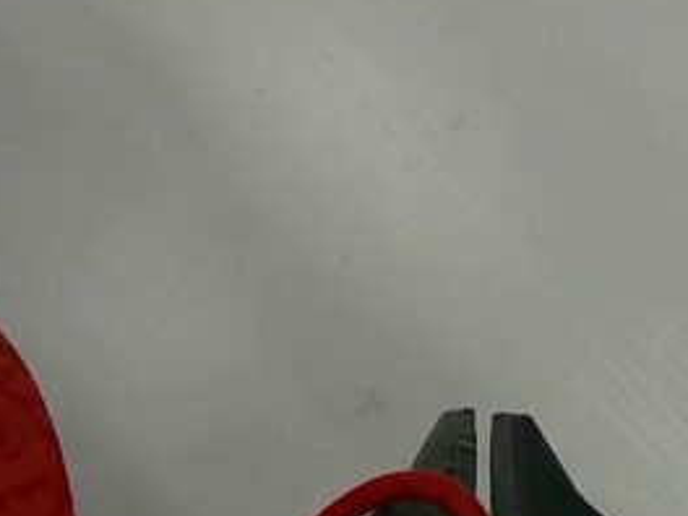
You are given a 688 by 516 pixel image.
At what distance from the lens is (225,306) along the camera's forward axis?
1.253ft

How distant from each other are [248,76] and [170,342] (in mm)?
106

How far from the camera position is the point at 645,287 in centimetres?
35.5

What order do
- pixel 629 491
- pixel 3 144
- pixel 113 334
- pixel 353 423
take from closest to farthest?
pixel 629 491 < pixel 353 423 < pixel 113 334 < pixel 3 144

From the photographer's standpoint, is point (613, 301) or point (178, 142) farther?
point (178, 142)

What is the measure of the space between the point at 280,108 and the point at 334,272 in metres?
0.069

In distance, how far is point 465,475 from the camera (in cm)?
12.0

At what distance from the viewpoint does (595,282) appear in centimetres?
35.9

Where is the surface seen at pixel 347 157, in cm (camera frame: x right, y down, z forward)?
(0.2, -3.8, 38.9)

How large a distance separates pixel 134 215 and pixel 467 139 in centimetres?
12.8

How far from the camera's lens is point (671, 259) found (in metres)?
0.356

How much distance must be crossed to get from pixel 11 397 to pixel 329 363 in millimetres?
213

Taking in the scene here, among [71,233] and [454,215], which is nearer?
[454,215]

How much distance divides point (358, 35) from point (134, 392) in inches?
6.22

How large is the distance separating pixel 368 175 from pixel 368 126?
20 mm

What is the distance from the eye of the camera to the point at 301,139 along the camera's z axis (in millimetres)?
394

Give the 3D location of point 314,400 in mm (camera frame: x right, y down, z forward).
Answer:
(-10, 50, 367)

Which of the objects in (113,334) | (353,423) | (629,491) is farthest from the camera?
(113,334)

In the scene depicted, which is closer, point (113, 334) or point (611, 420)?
point (611, 420)

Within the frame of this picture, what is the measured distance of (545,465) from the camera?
116mm

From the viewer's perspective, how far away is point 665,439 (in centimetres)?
34.0

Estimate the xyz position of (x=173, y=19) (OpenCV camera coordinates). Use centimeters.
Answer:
(-6.6, -9.4, 41.8)

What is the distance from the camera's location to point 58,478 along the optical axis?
157mm
